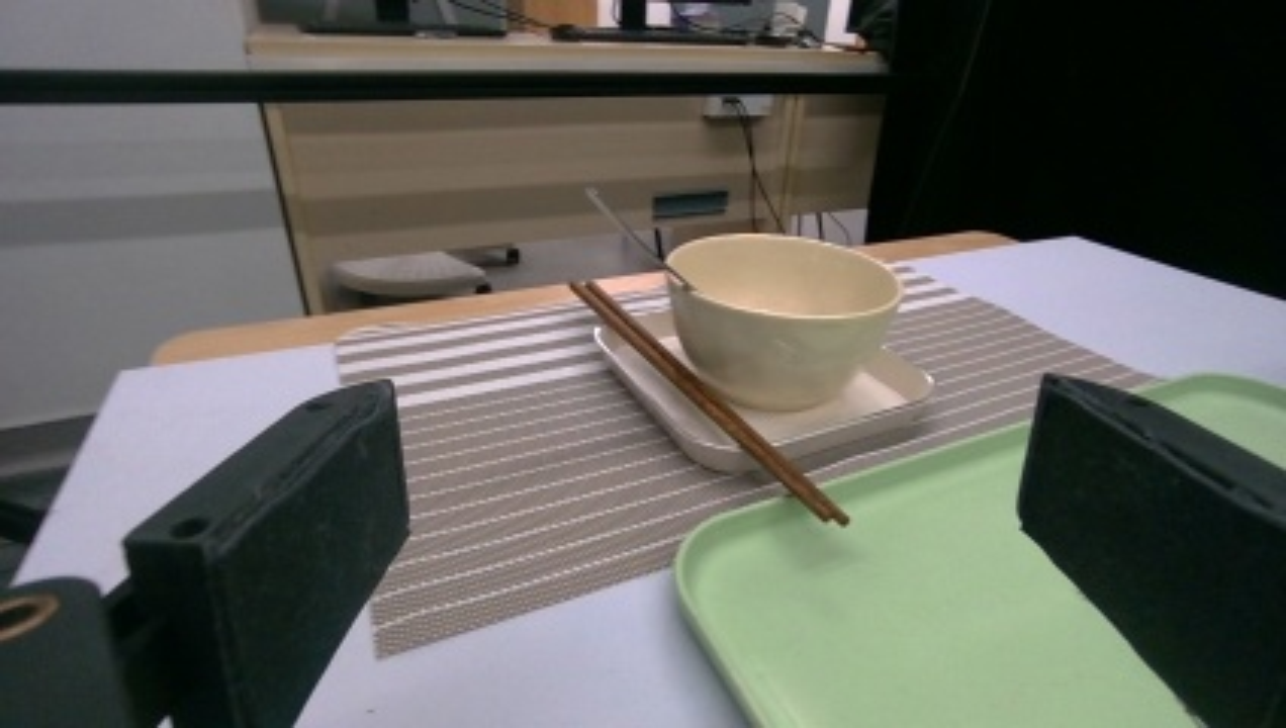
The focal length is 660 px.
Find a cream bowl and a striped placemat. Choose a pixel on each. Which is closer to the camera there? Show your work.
Cream bowl: at (796, 280), depth: about 38.8 cm
Striped placemat: at (559, 495), depth: about 27.7 cm
Comparison: 27.7 < 38.8
Closer to the camera: striped placemat
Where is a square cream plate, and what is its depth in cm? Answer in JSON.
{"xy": [881, 383], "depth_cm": 36.9}
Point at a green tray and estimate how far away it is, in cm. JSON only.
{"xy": [905, 620], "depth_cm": 22.2}
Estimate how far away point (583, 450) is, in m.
0.306
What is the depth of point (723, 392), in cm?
33.4
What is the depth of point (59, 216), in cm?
109.1
